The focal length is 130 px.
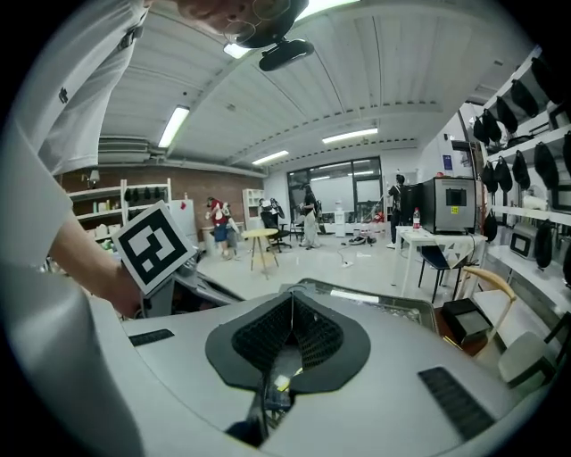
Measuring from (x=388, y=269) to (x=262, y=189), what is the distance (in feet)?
16.970

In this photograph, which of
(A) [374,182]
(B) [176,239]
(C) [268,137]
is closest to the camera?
(B) [176,239]

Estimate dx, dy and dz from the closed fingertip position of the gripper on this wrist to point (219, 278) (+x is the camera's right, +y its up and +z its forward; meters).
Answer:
(-1.187, -0.811, 1.984)

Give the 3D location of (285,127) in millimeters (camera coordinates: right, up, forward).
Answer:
(-98, 2231, 2587)

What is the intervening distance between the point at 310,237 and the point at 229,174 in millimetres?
3460

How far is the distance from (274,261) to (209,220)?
8.309 ft

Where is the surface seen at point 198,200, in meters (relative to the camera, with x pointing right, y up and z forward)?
(-2.643, 0.797, 3.452)

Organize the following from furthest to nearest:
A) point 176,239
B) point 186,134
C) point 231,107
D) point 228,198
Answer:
1. point 228,198
2. point 186,134
3. point 231,107
4. point 176,239

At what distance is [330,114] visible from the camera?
2159 mm

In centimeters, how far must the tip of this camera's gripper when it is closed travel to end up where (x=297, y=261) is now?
257.9

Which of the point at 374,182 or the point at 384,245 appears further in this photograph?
the point at 374,182

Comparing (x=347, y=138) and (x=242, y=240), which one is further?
(x=242, y=240)

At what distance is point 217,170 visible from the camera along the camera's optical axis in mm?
3865

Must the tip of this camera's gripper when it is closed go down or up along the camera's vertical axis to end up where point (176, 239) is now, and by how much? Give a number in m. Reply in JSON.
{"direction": "up", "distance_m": 0.043}

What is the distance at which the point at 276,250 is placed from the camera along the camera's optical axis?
11.142 ft

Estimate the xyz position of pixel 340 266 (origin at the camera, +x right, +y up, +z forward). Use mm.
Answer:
(863, -657, 2164)

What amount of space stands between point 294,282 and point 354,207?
11.351 feet

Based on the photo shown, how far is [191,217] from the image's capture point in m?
2.808

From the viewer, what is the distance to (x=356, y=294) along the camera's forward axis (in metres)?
0.525

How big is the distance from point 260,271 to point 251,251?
129.7 centimetres

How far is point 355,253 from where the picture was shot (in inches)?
103.58

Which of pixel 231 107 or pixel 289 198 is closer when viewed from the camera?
pixel 231 107

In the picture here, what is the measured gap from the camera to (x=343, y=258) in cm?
246.4

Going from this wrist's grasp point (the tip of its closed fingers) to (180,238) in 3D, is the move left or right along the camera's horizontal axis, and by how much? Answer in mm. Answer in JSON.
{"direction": "left", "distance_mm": 89}

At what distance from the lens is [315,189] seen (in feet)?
15.670

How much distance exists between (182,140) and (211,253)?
116.55 inches

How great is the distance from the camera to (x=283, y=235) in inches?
127.70
